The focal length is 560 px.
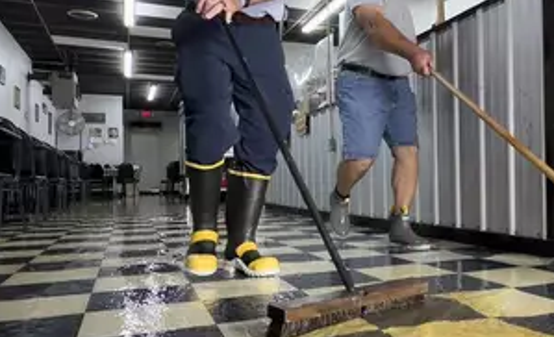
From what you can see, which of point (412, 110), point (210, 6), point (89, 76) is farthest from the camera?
point (89, 76)

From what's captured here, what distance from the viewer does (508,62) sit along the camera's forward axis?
262 cm

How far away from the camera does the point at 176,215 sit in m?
6.37

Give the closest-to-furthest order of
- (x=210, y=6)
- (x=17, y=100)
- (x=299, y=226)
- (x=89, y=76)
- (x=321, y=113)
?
(x=210, y=6)
(x=299, y=226)
(x=321, y=113)
(x=17, y=100)
(x=89, y=76)

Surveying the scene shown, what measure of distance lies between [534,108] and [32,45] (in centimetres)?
1126

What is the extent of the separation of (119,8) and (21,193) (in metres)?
4.15

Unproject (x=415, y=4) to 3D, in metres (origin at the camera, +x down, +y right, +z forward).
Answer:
(-1.41, 1.20, 4.55)

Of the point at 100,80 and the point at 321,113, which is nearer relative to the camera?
the point at 321,113

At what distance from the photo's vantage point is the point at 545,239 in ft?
7.89

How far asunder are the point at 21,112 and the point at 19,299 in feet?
34.9

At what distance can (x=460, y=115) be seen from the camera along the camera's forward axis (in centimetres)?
306

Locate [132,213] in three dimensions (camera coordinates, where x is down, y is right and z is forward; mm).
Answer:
(489, -1650, 6965)

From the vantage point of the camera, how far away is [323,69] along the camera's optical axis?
6.45 m

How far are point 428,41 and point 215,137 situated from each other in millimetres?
1929

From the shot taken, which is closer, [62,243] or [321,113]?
[62,243]

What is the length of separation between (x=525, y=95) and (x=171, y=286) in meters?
1.77

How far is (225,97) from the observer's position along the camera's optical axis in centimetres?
193

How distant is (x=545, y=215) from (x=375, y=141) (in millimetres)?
907

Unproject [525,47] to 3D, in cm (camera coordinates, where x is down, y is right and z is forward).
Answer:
(-58, 119, 250)

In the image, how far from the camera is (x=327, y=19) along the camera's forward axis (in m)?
7.16

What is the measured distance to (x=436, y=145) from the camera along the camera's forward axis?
3290mm

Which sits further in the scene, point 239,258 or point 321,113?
point 321,113

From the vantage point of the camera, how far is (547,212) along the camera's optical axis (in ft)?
7.86
